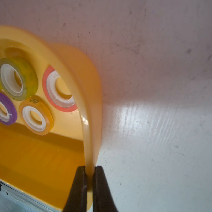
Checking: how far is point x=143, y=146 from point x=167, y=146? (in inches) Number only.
0.9

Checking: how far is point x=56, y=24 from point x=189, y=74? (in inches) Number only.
4.9

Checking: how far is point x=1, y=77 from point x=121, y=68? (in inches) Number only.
6.0

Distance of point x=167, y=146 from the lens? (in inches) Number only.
5.3

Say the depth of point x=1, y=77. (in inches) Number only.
5.5

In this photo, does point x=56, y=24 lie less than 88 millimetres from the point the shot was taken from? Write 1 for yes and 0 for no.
0

